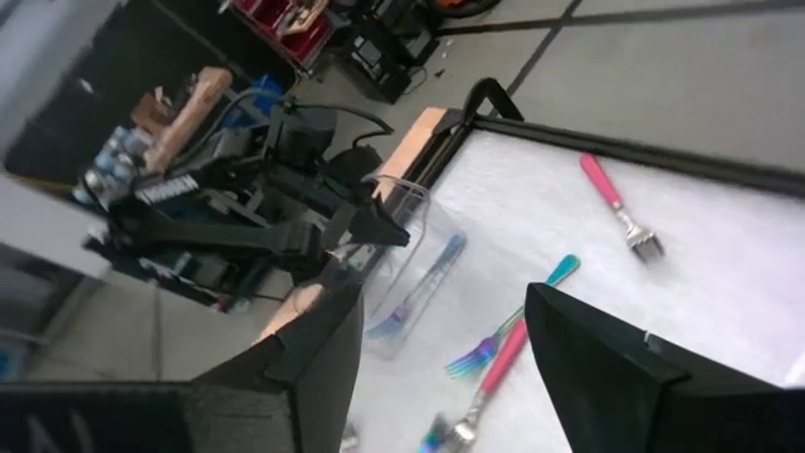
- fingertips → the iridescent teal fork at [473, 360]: 42.0 cm
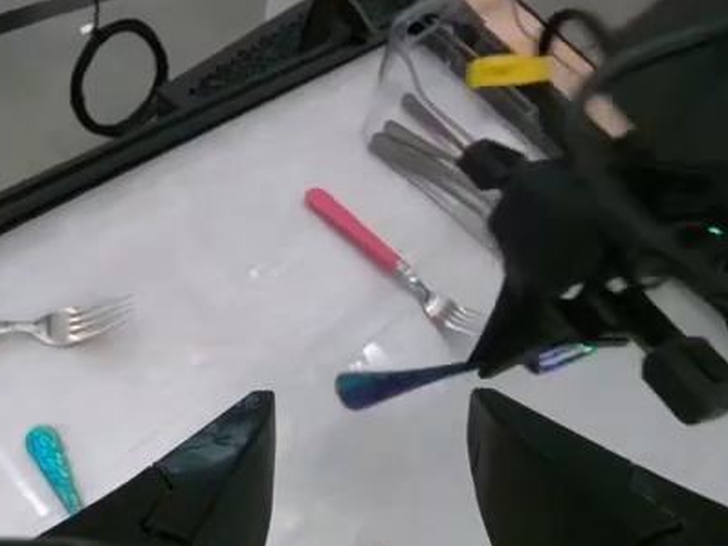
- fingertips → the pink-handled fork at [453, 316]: 38.6 cm
